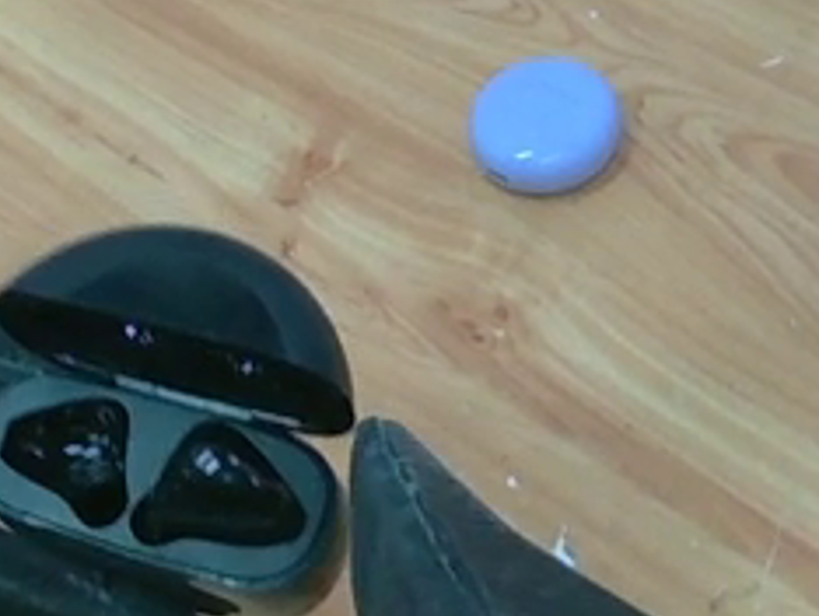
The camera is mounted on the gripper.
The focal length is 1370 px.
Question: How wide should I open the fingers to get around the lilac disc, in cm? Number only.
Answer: 5

